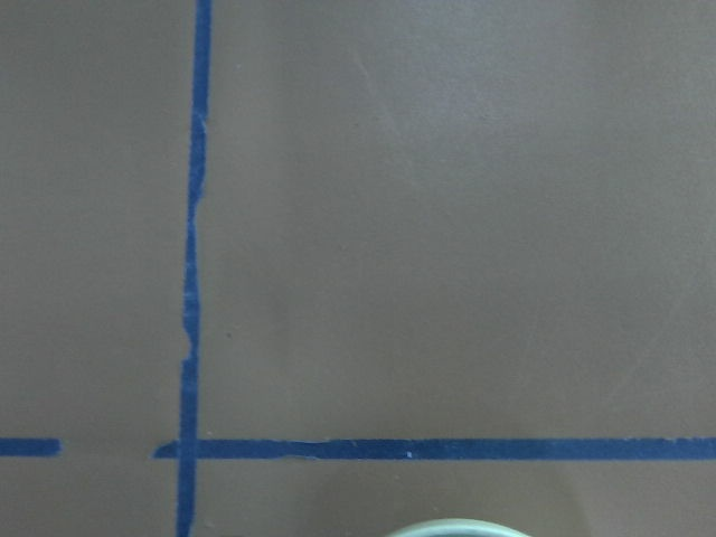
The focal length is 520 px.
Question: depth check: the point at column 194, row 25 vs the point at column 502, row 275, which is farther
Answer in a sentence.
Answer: I think the point at column 194, row 25.

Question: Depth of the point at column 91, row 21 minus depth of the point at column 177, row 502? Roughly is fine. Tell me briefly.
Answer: 0.05 m more distance.

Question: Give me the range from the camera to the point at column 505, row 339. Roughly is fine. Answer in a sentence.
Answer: The camera is 0.25 m from the point at column 505, row 339.

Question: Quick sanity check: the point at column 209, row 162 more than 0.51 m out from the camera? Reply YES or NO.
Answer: NO

